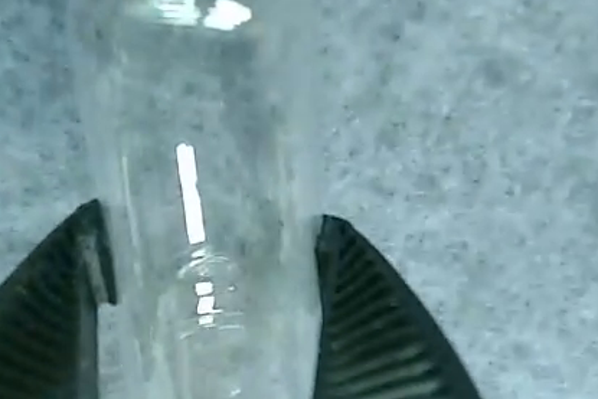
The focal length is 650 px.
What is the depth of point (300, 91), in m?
0.12
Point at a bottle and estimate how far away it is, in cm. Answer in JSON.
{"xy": [193, 20], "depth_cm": 11.6}
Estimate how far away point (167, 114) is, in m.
0.12
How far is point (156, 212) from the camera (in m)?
0.13
